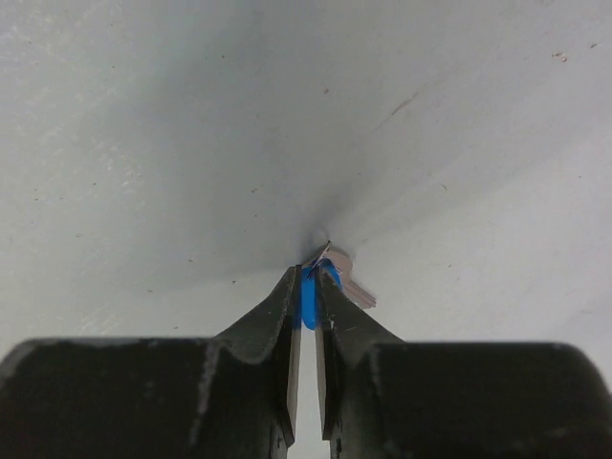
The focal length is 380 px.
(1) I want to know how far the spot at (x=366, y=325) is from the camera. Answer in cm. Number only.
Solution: 8.8
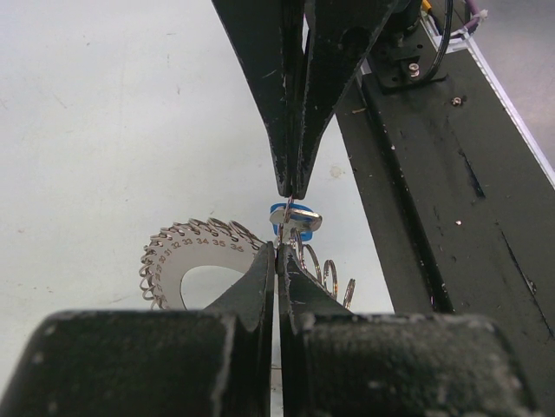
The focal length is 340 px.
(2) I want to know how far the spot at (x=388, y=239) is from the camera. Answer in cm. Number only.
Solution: 29.4
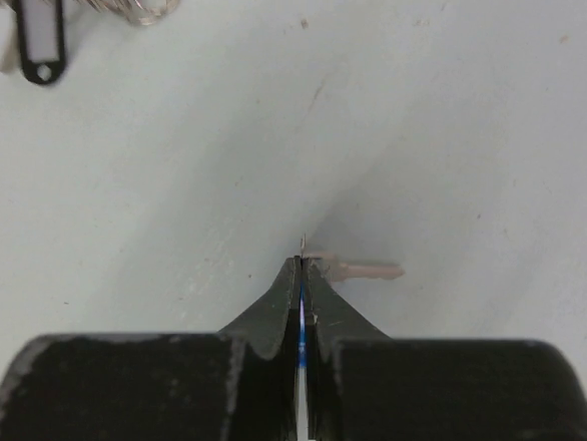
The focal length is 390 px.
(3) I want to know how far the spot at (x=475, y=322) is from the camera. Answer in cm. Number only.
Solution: 17.3
